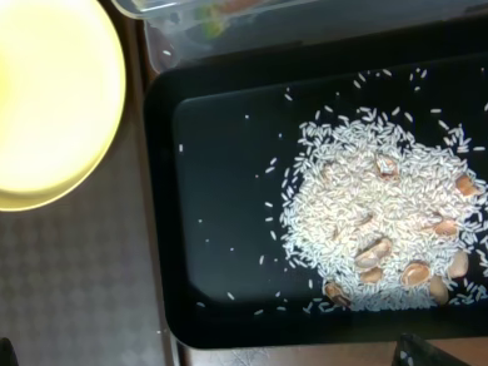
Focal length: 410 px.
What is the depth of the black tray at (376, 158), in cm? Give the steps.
Actual size ≈ 19.0 cm
Endpoints: (371, 37), (385, 339)
Size in the image = √((385 − 371)² + (339 − 37)²) = 302 px
Distance = focal length × actual size ÷ size in the image = 410 × 19.0 ÷ 302 = 25.8 cm
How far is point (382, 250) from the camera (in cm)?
27.7
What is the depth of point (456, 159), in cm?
26.8
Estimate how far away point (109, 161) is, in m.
0.314
